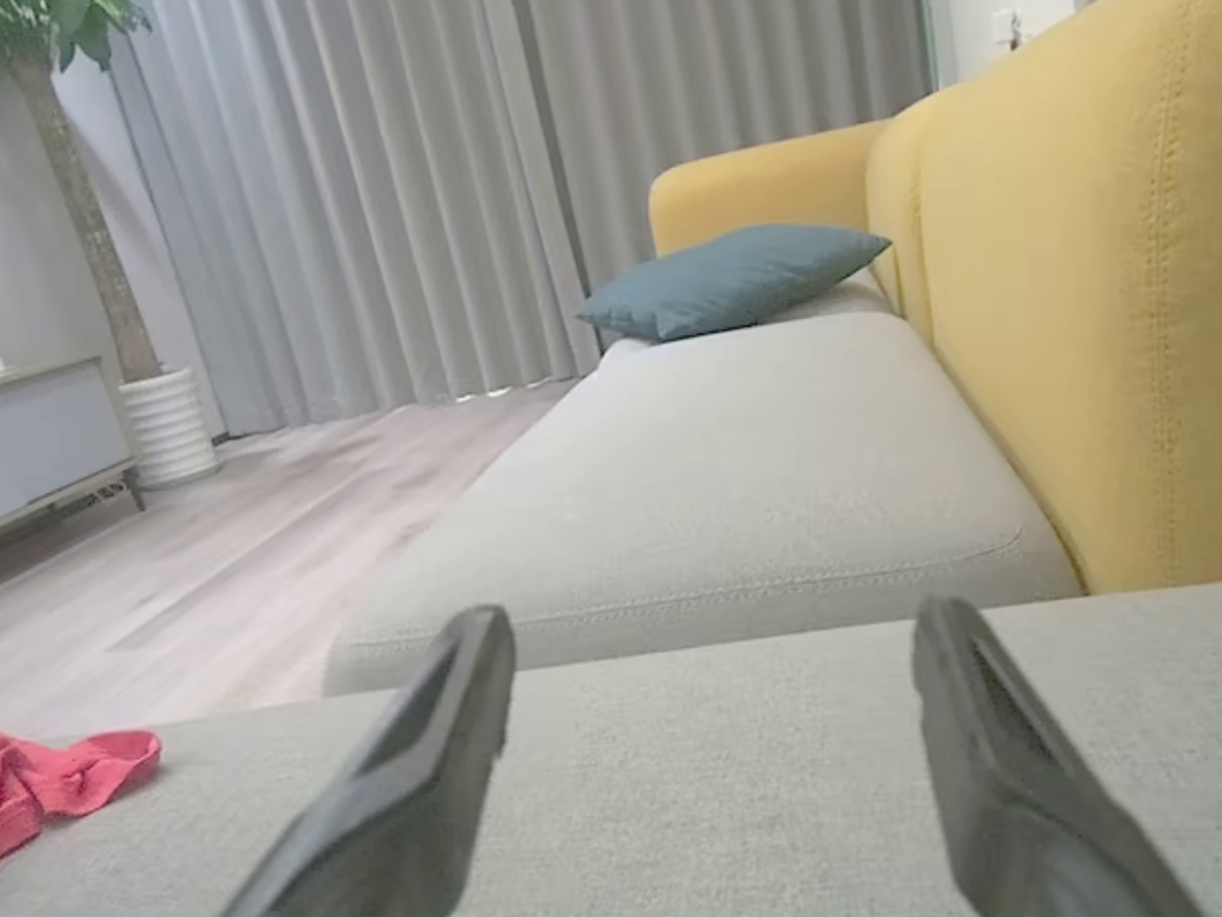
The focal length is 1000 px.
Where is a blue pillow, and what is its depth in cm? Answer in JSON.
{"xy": [748, 275], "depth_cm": 176.4}
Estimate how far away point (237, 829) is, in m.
0.411
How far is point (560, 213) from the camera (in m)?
3.772
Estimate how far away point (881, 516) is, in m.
0.715
